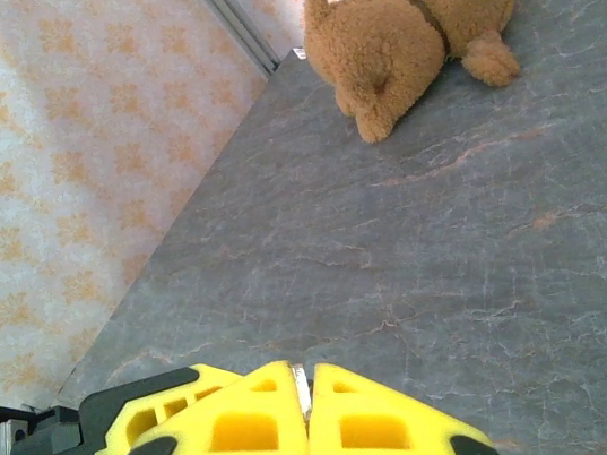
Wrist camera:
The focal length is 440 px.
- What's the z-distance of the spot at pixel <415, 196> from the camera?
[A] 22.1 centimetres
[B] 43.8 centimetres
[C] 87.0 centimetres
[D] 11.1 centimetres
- B
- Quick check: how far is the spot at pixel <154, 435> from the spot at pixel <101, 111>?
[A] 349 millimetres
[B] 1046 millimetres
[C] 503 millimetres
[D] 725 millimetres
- D
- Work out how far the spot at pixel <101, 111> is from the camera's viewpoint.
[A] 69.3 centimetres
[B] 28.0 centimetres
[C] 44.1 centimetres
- A
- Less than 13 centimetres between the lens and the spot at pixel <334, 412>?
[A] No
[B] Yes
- B
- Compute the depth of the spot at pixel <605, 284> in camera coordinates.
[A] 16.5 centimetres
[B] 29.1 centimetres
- B
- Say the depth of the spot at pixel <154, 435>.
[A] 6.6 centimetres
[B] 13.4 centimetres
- A
